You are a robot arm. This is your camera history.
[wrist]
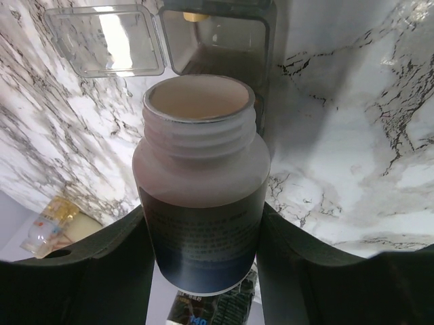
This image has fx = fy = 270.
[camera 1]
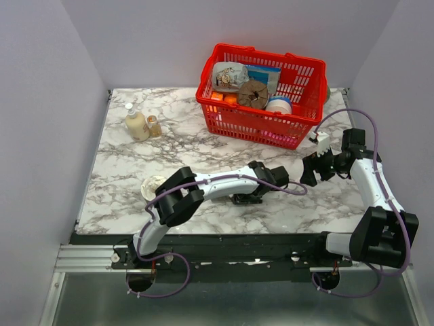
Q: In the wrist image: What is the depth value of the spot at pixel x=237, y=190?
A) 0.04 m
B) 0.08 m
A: B
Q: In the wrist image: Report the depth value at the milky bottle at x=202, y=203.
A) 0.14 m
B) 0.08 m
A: B
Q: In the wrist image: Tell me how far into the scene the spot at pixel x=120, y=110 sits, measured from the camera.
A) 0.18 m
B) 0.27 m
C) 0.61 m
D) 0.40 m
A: A
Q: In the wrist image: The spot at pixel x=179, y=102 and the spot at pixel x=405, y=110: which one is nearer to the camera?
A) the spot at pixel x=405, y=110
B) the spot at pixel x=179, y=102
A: B
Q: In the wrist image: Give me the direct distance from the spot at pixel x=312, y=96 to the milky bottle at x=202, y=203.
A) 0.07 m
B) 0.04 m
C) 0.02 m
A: A
